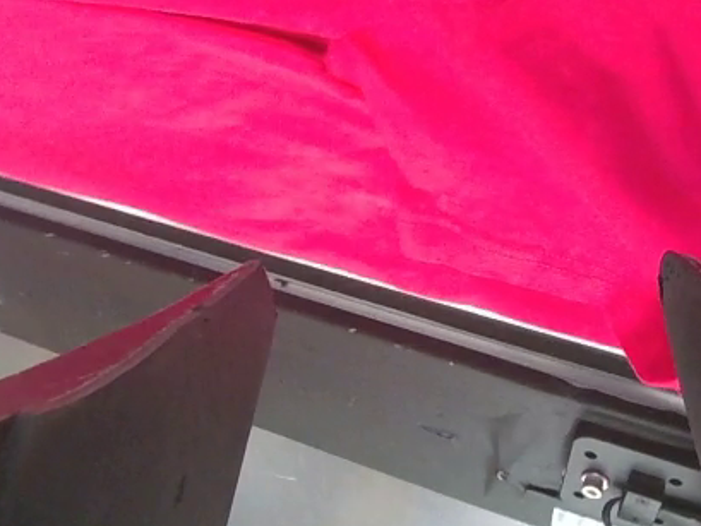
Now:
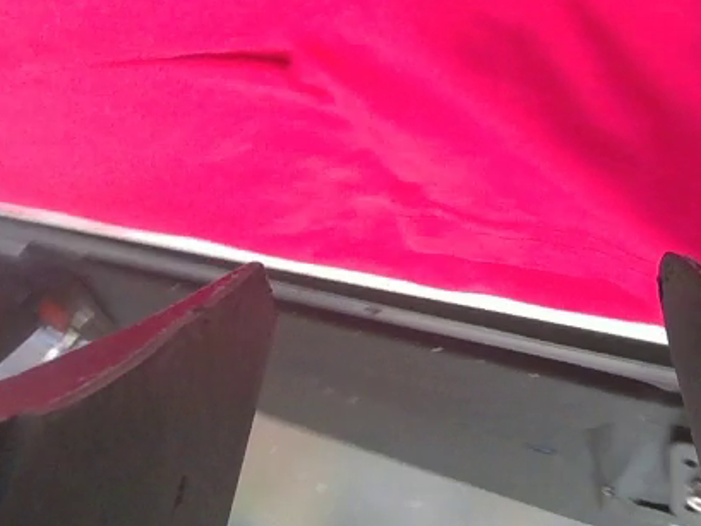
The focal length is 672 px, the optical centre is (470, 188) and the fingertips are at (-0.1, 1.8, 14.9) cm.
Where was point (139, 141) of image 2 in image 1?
[85, 92]
